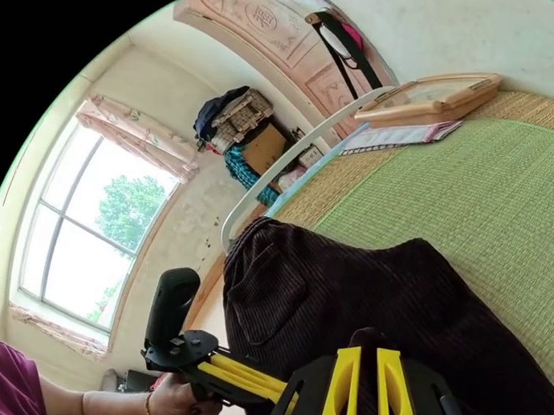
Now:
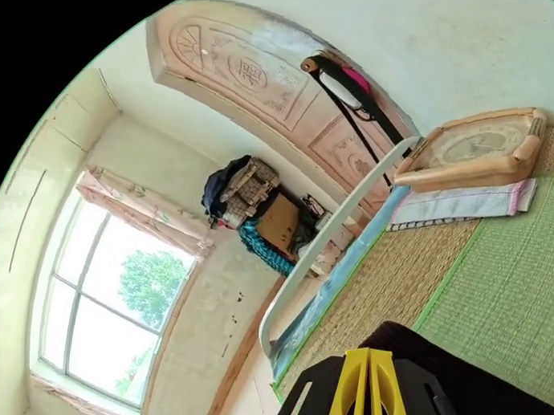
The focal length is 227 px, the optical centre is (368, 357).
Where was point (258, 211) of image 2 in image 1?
[245, 138]
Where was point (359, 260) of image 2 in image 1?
[311, 176]
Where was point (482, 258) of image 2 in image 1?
[392, 170]
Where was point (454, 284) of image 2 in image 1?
[364, 188]
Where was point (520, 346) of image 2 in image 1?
[391, 224]
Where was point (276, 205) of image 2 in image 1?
[265, 134]
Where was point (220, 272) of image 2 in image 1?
[201, 195]
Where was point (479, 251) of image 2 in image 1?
[393, 166]
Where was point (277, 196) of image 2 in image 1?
[267, 126]
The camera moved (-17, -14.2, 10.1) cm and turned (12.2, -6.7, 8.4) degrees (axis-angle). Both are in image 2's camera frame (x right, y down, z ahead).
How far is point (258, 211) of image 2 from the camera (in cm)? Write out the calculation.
Match in image 1: (245, 138)
Lens distortion: too large to triangulate
Depth by eye ≈ 164.9 cm
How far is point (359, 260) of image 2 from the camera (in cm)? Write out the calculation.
Match in image 1: (311, 176)
Lens distortion: too large to triangulate
Depth by eye ≈ 65.9 cm
